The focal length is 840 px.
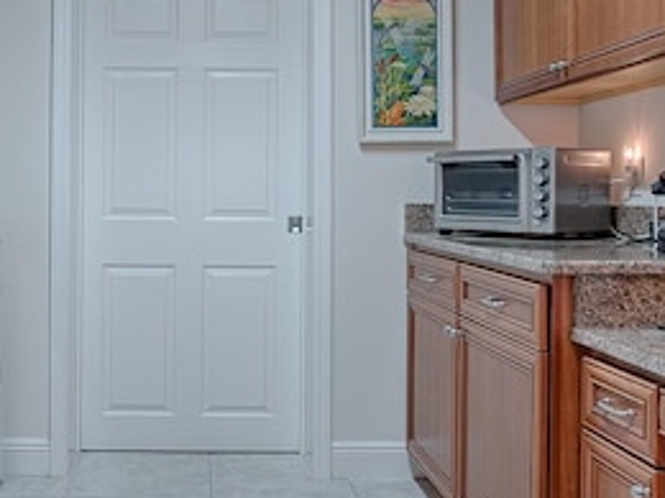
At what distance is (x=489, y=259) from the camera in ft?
7.62

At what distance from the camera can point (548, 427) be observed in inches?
82.6

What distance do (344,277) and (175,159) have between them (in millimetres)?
850

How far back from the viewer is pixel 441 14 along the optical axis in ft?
10.5

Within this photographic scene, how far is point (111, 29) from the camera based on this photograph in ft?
10.9

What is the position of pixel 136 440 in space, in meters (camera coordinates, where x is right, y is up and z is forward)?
(-0.82, -0.80, 3.41)

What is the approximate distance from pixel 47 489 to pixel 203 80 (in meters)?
1.71

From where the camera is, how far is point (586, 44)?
253cm

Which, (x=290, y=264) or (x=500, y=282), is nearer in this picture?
(x=500, y=282)

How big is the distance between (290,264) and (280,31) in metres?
0.96

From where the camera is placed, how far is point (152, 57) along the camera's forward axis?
3342mm

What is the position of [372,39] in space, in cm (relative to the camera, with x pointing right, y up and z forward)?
(13, 78, 317)

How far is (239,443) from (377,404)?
63 cm

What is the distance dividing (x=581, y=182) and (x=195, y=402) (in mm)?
1740

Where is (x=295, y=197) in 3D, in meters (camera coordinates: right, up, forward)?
(-0.17, 0.21, 3.47)

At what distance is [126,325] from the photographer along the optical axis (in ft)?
11.1

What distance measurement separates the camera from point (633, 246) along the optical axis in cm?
251

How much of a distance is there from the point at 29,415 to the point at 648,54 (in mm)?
2374

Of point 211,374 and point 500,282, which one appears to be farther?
point 211,374

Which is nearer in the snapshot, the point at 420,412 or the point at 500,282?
the point at 500,282

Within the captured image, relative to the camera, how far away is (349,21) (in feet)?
10.4
